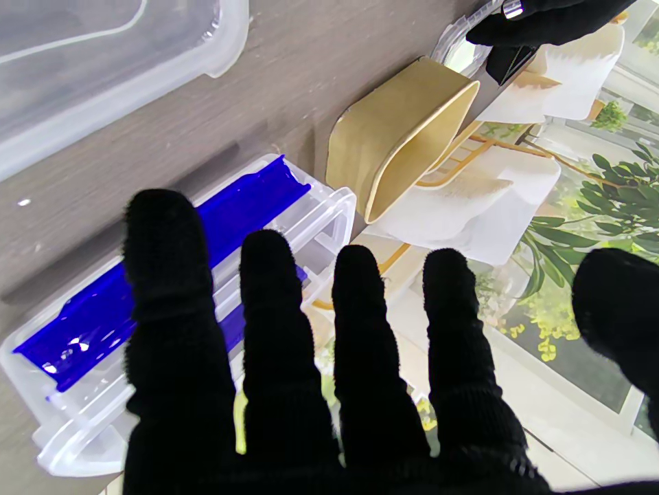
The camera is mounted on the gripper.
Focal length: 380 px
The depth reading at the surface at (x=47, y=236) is 0.170m.
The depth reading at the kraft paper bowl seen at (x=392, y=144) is 0.296m.
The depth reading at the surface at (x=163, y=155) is 0.190m.
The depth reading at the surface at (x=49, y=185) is 0.155m.
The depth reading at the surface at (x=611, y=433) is 0.426m.
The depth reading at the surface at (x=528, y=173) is 0.683m.
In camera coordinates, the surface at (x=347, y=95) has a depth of 0.295m.
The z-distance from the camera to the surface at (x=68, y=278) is 0.193m.
